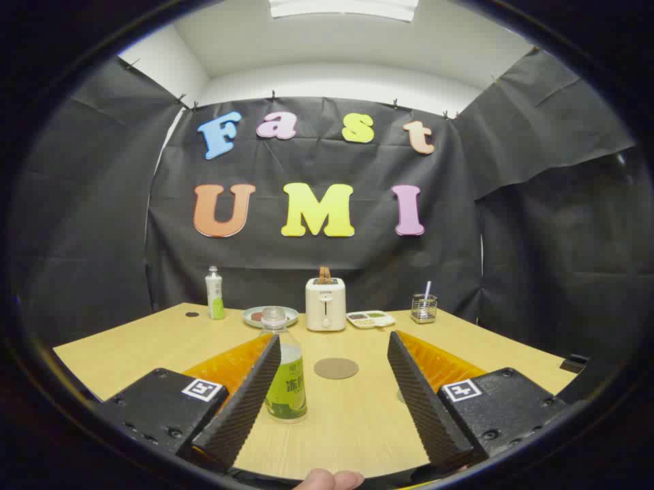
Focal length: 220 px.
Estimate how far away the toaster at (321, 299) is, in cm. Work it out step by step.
Actual size ≈ 11.7 cm
Edges: (305, 299), (345, 299)
Size in pixels = 345 − 305 = 40 px
Distance from the camera = focal length × actual size ÷ size in pixels = 220 × 11.7 ÷ 40 = 64.3 cm
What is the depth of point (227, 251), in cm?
87.8
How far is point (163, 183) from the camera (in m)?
0.80
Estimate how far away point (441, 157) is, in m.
1.06
